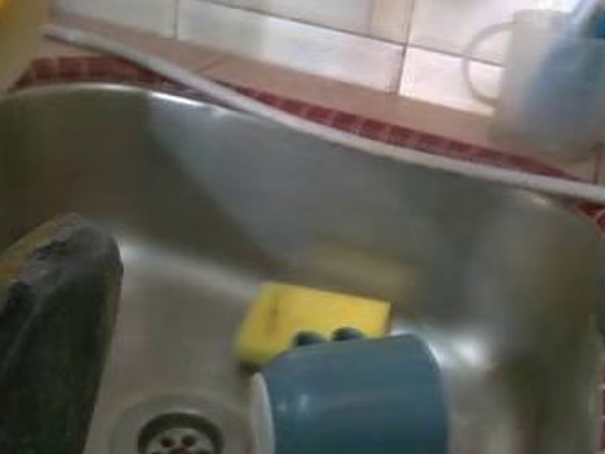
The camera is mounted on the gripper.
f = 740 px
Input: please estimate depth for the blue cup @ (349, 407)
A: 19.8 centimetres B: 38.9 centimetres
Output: B
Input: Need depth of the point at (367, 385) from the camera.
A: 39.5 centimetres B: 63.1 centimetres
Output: A
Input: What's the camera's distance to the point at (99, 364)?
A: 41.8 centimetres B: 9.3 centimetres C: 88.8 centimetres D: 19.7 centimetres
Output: B
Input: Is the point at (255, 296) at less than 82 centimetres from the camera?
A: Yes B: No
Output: A
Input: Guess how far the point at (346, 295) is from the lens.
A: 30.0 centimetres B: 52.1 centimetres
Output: B
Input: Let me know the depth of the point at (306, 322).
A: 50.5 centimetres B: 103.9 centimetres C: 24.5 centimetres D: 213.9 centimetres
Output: A
